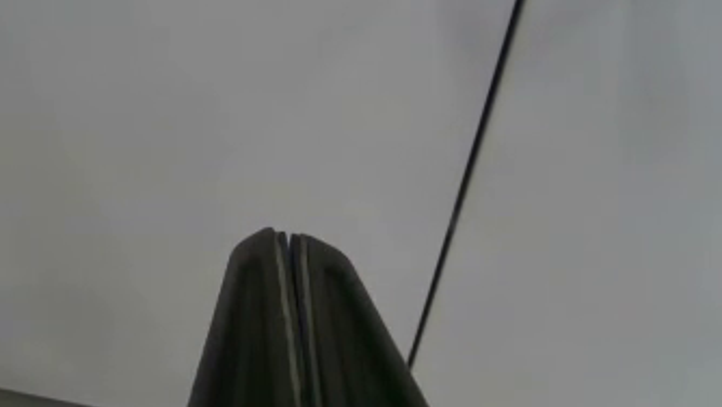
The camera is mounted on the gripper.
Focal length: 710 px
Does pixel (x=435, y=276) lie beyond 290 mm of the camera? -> Yes
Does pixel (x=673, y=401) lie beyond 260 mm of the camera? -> Yes
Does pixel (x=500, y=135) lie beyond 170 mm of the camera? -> Yes
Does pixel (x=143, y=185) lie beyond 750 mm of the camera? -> No
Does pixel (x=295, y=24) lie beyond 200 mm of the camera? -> Yes
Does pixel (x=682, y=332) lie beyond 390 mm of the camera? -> Yes
